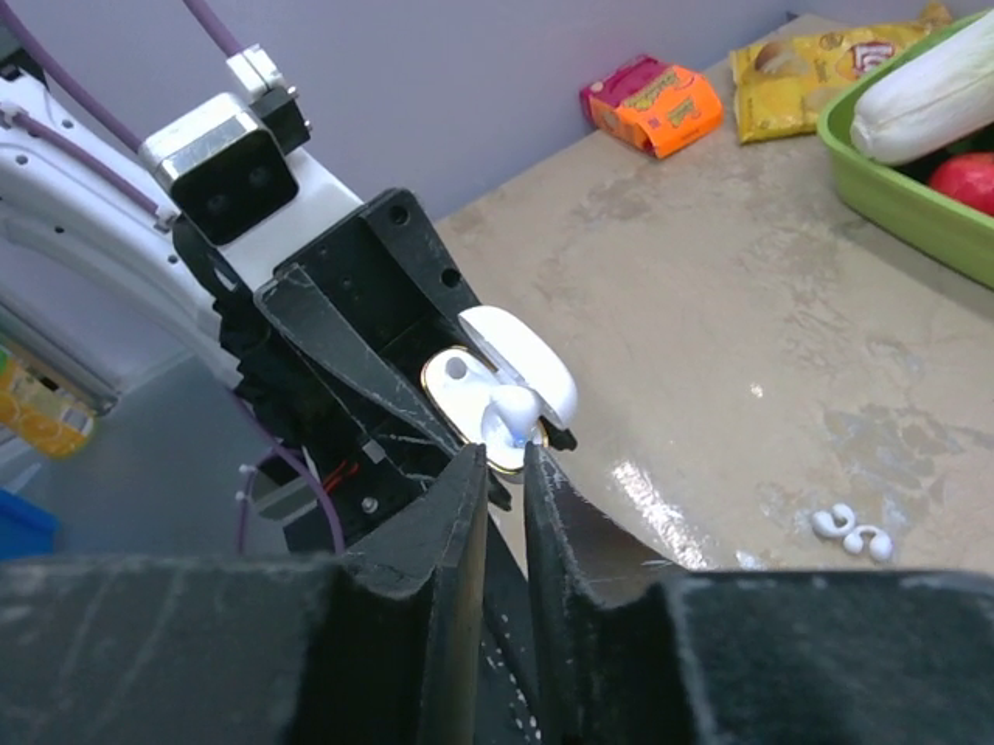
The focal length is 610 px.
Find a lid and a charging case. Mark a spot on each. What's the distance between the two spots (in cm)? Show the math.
Lid: pixel (522, 357), depth ~ 19.4 cm
Charging case: pixel (460, 381), depth ~ 21.1 cm
Offset in the image plane ~ 2.2 cm
Depth offset = 21.1 - 19.4 = 1.7 cm
Straight-line distance = sqrt(offset in the image plane**2 + depth offset**2) = sqrt(2.2**2 + 1.7**2) = 2.8 cm
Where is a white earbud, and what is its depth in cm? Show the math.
Pixel: (833, 523)
Edges: (814, 531), (854, 514)
Span in pixels = sqrt((854 - 814)**2 + (531 - 514)**2) = 43 px
True span ~ 2.9 cm
Depth = focal length * true span / span in pixels = 610 * 2.9 / 43 = 41.1 cm
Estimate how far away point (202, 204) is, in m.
0.22
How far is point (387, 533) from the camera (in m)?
0.09
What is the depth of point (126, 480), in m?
0.64
